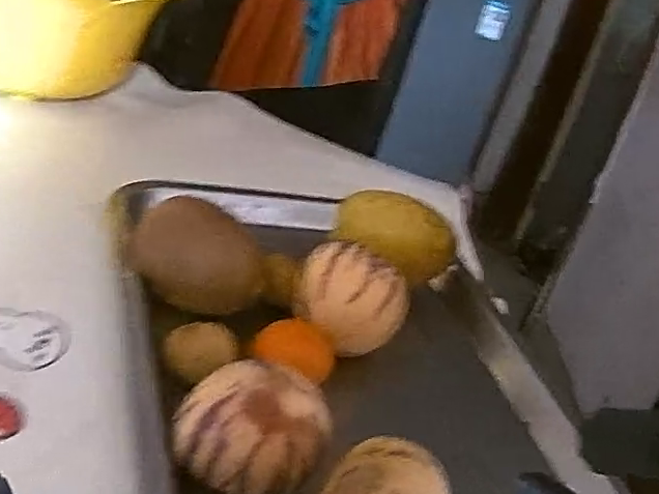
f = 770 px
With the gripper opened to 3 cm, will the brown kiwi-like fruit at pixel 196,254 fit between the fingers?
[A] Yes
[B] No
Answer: [B]
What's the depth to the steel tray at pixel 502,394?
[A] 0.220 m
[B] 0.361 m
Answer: [B]
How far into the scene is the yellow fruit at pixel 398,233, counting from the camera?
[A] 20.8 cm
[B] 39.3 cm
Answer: [B]
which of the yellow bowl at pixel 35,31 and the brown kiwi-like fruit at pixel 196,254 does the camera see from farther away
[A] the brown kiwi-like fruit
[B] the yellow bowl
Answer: [B]
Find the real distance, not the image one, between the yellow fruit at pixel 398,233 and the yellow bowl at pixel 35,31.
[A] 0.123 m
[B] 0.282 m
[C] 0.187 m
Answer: [B]
